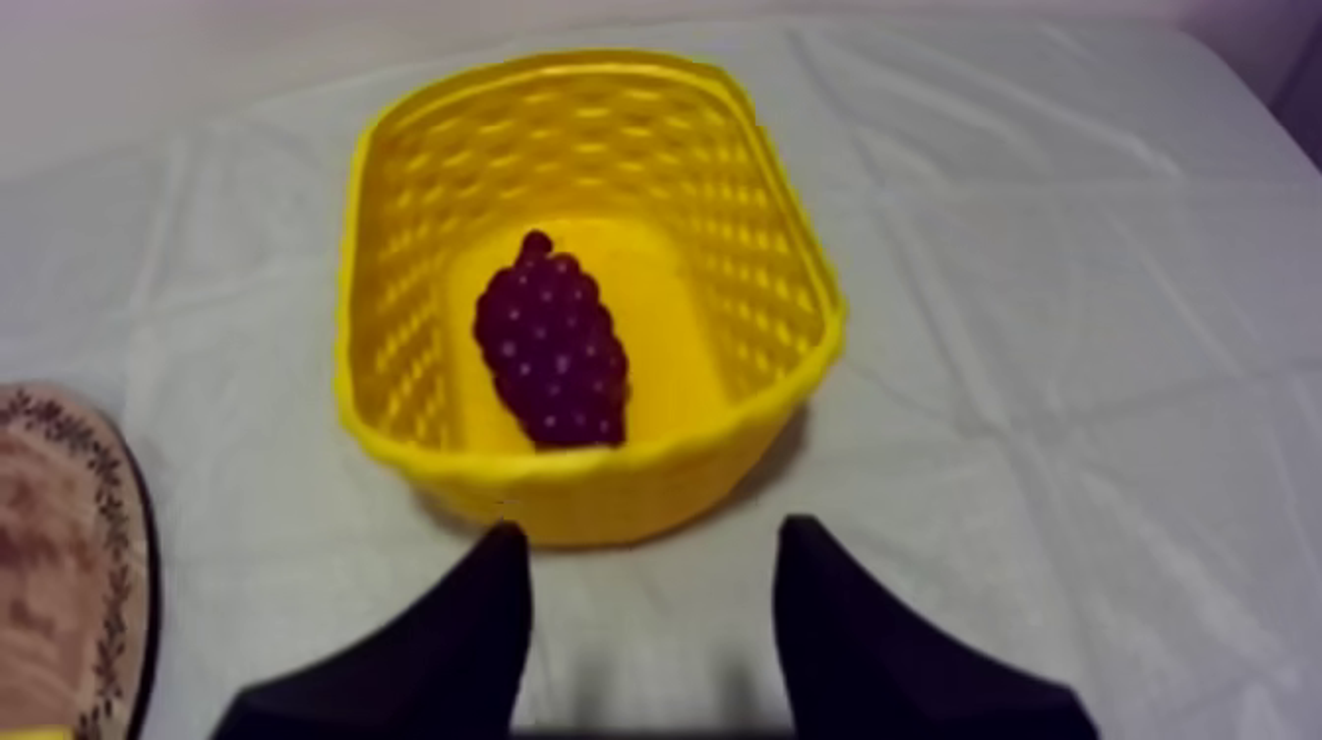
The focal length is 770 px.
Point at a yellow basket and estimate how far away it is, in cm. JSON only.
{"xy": [599, 148], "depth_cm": 39.0}
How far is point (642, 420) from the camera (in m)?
0.355
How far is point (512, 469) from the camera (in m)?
0.226
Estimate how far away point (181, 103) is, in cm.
47.6
